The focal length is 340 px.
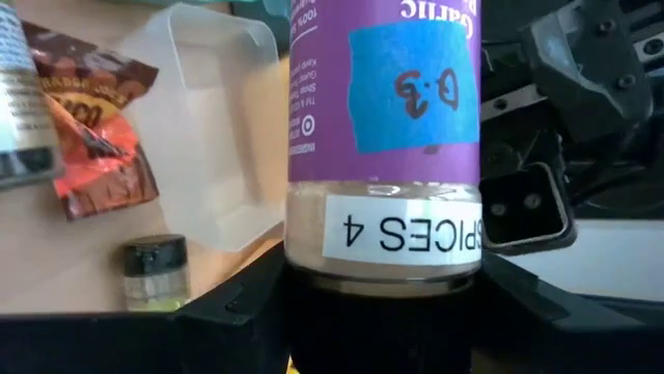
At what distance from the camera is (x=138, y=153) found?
0.24 m

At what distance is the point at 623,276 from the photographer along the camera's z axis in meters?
2.05

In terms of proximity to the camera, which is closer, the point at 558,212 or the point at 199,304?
the point at 199,304

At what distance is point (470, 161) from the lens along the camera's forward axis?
2.86 inches

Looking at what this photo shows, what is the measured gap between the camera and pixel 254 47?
13.33 inches

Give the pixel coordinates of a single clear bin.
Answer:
(217, 114)

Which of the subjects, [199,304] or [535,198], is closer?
[199,304]

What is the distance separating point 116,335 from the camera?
0.118ft

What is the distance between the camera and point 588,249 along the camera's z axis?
211.8 cm

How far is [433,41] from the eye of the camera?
0.07 m

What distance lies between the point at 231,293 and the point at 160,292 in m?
0.21

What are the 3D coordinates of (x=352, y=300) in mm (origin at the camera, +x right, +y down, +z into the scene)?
(4, 23, 69)

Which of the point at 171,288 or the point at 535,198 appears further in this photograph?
the point at 171,288

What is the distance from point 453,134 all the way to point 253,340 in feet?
0.18

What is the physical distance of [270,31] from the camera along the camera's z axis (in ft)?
1.06

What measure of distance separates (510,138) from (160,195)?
0.27 metres

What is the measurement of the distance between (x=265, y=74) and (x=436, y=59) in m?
0.31

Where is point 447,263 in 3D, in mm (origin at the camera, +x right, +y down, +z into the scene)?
(23, 15, 68)
